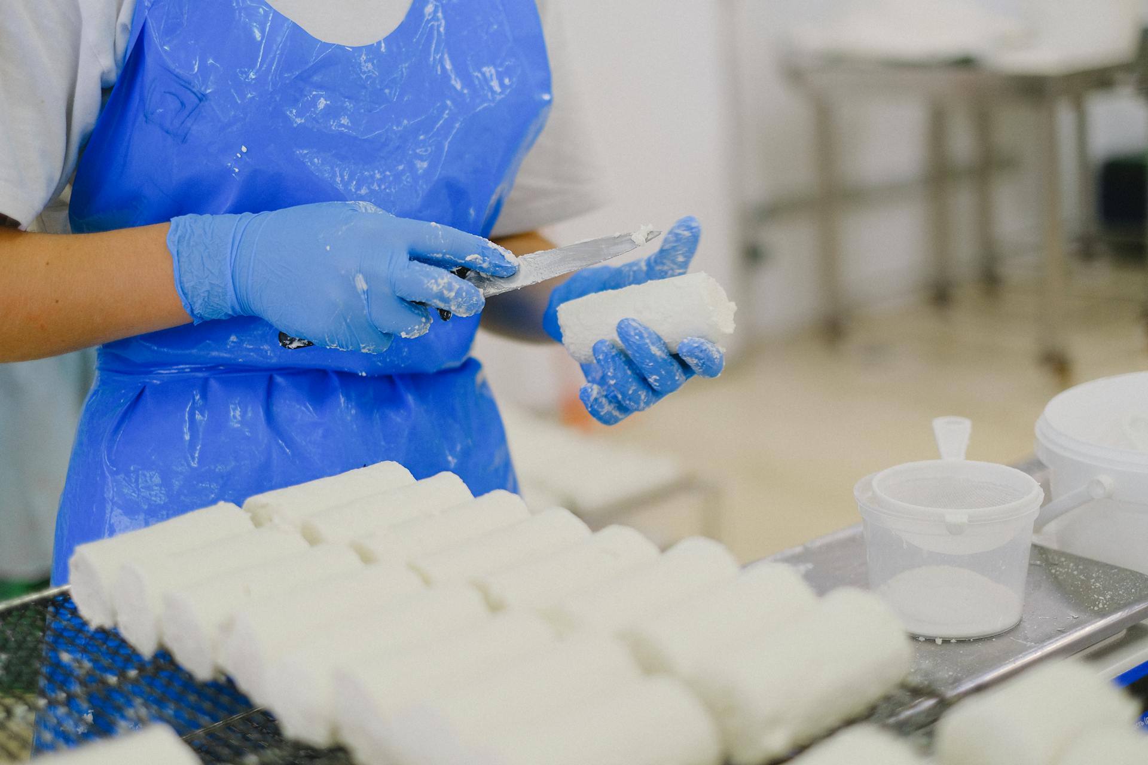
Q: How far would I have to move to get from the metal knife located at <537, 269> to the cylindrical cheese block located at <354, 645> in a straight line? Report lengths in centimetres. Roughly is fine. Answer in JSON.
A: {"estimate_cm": 29}
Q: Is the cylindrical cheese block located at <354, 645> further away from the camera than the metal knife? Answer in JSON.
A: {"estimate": false}
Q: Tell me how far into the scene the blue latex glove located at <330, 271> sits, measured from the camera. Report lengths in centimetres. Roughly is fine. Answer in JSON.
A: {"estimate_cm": 93}
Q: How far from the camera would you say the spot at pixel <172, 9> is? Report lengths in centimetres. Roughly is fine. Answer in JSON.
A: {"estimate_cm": 95}
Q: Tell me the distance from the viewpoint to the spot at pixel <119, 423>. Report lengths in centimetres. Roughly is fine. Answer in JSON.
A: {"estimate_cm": 101}
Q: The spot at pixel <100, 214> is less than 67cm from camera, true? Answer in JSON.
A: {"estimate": false}
